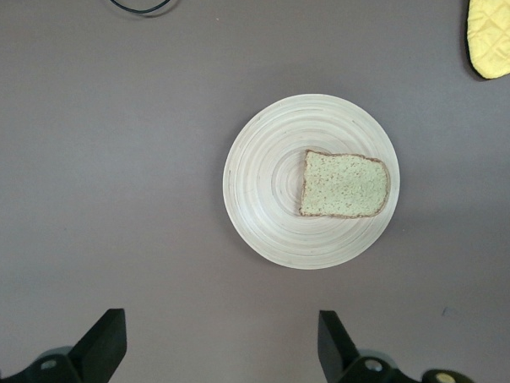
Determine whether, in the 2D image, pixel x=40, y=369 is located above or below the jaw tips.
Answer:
below
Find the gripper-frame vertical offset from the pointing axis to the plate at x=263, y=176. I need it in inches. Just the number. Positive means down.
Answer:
-3.0
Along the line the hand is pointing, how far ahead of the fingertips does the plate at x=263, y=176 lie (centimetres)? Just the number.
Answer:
43.7
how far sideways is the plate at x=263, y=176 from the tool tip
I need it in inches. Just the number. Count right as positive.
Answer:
1.8
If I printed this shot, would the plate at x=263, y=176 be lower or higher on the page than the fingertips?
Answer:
higher
